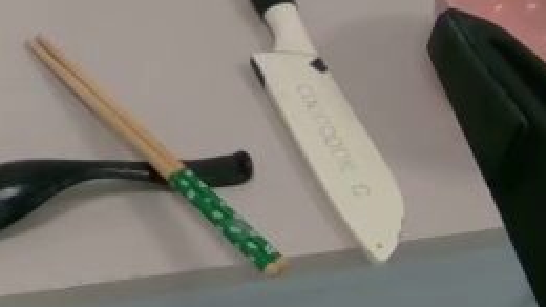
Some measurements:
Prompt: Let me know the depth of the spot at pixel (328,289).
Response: 40.1 centimeters

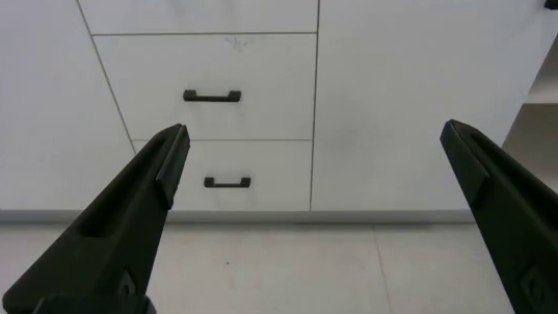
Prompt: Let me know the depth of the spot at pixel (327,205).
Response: 81.0 centimeters

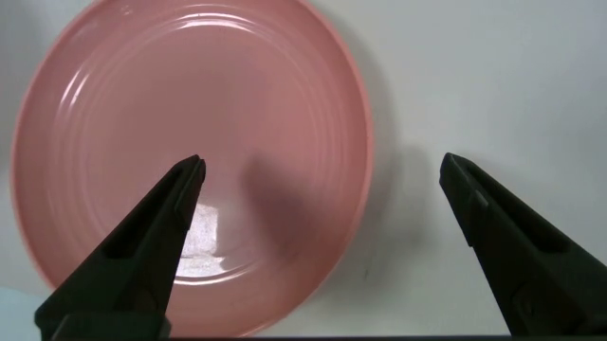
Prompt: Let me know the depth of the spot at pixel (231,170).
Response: 15.9 centimeters

